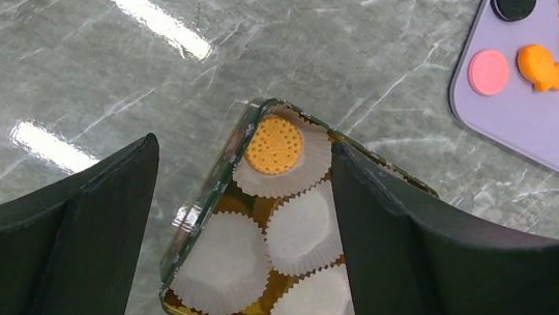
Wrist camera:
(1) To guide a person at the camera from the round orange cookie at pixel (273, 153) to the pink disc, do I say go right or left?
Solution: right
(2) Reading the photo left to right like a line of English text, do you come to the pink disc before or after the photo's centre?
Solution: after
